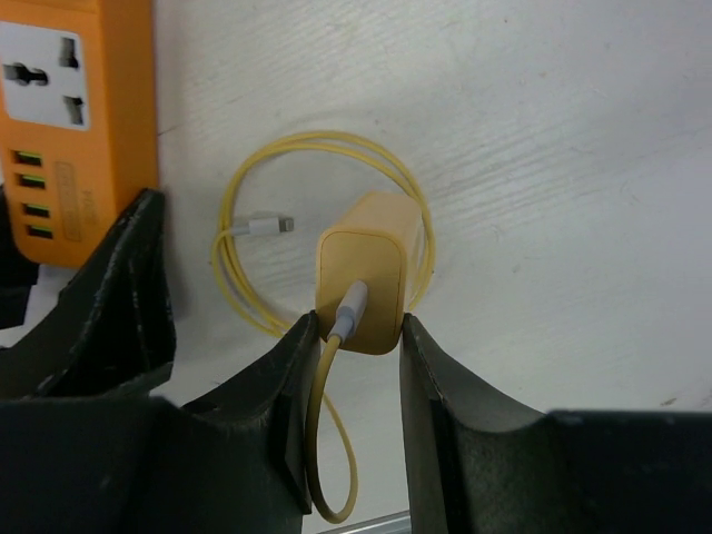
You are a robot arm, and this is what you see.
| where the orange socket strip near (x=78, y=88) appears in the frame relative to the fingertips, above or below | above |
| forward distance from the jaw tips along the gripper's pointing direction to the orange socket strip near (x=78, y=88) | 7.4 centimeters |
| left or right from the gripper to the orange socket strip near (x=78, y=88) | left |
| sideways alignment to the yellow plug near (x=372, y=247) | 0.3 centimeters to the right |
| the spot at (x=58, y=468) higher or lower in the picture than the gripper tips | lower |
